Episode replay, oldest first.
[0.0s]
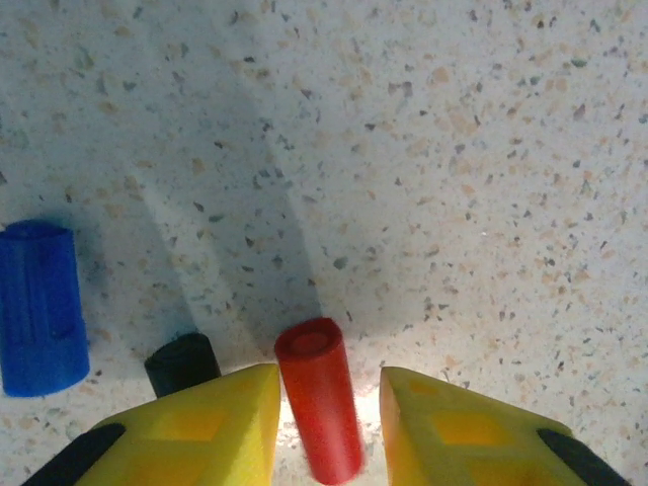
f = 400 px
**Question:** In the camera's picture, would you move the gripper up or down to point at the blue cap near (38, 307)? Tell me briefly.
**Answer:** Should be up.

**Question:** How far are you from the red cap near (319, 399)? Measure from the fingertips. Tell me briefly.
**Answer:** approx 4 mm

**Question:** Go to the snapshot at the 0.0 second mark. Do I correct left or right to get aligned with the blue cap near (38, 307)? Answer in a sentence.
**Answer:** That's left.

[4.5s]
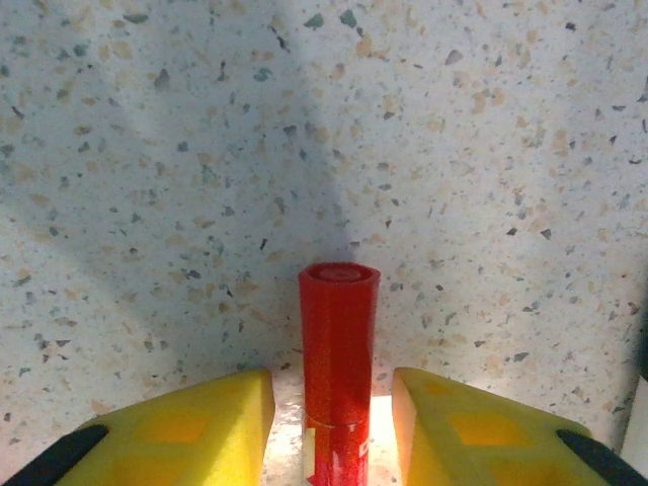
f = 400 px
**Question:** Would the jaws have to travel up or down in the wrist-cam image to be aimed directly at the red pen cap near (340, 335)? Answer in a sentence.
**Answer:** Go up.

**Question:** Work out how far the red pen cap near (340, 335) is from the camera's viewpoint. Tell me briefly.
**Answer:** Close to 80 mm.

